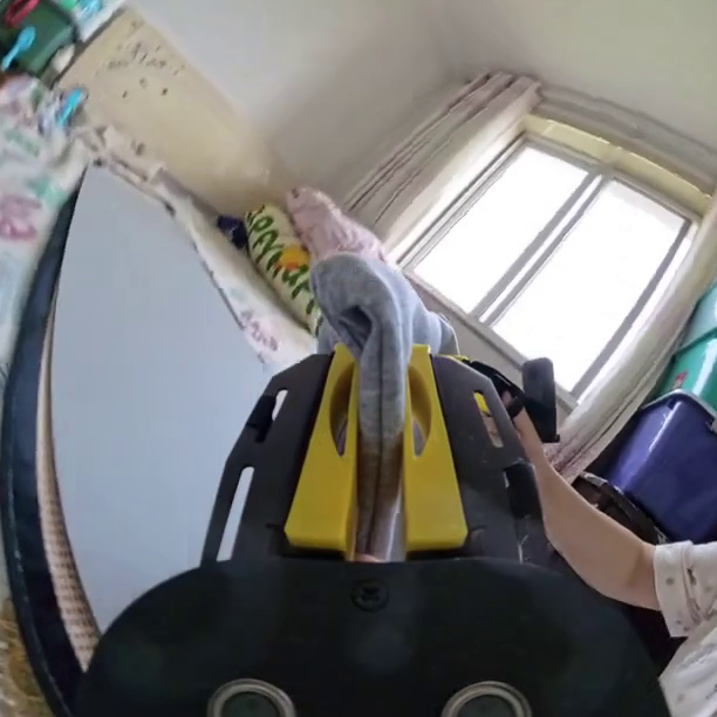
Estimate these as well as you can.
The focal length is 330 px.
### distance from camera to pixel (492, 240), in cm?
217.1 cm

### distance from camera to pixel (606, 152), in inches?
68.8 in

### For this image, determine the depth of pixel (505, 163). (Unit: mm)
2237 mm

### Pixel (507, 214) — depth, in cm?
215.7 cm

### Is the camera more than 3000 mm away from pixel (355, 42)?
No

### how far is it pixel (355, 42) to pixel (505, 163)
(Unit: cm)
155.4 cm

